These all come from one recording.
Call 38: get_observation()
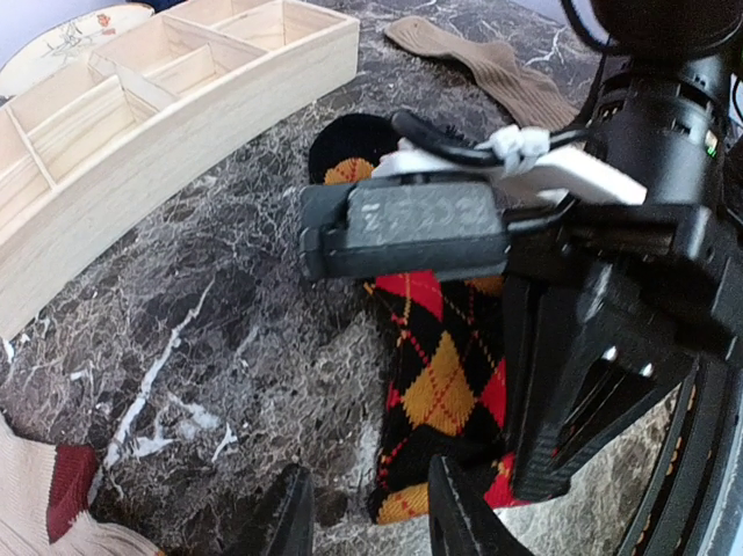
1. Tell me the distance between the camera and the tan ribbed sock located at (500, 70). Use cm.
Somewhere near 30.1cm.
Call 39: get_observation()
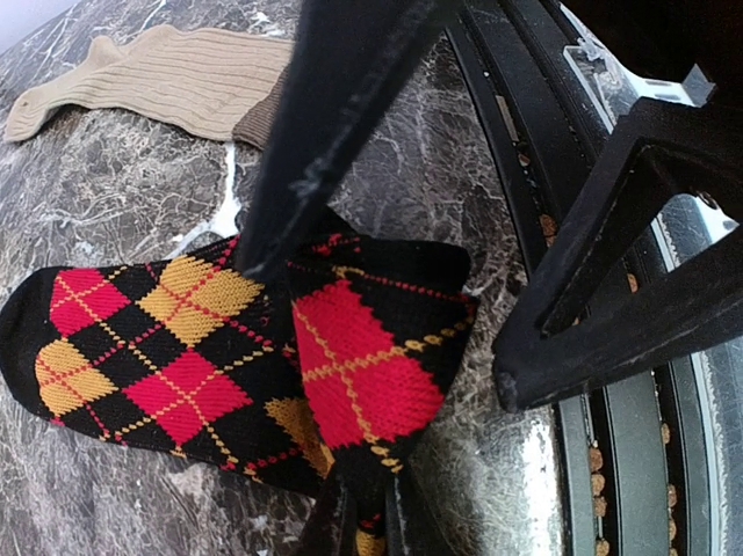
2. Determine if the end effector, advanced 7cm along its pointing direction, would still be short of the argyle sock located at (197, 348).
no
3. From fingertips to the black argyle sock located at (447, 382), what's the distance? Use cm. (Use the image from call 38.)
Around 8.3cm, I'd say.
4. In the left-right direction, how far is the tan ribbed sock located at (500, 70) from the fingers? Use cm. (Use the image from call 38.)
Estimate: 11.7cm right.
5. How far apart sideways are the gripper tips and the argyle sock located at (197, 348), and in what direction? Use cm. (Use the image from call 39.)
Around 6.2cm left.
